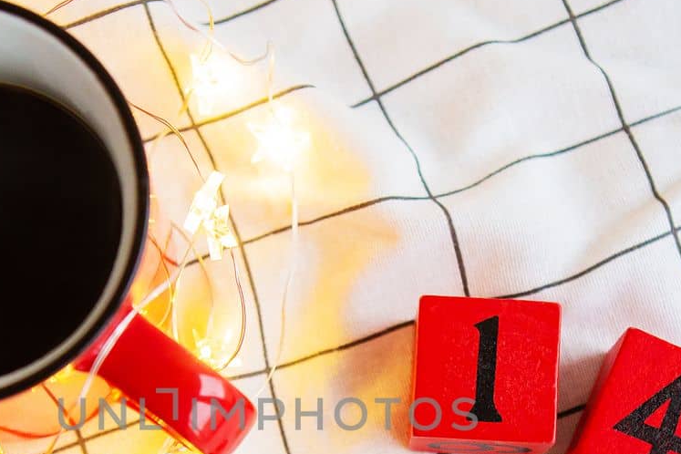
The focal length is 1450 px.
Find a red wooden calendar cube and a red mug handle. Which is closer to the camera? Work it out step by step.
Red wooden calendar cube: at (662, 426), depth ~ 36.5 cm
Red mug handle: at (175, 387), depth ~ 31.9 cm
Compare the depths: 31.9 < 36.5
Closer to the camera: red mug handle
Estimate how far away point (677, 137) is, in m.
0.411
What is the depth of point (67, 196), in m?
0.326
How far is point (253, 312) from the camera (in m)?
0.394
